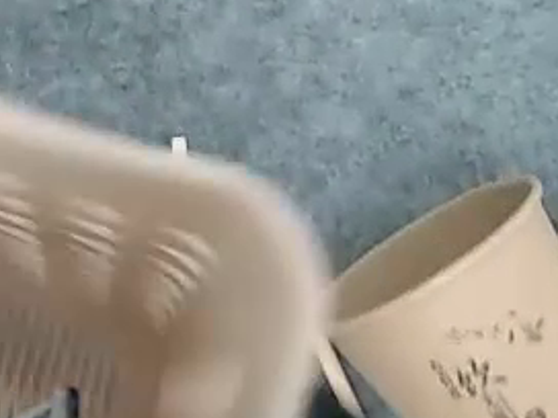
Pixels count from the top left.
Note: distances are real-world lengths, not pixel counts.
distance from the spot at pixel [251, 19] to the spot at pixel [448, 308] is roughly 13 centimetres
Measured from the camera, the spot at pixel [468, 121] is 33 centimetres away.
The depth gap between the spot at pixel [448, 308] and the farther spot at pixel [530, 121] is 11 centimetres.
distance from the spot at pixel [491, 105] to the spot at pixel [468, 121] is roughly 1 centimetre
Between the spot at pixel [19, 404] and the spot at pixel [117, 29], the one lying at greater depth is the spot at pixel [117, 29].
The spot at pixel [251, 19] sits 32 centimetres from the camera.
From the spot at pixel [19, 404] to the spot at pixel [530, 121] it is 20 centimetres.
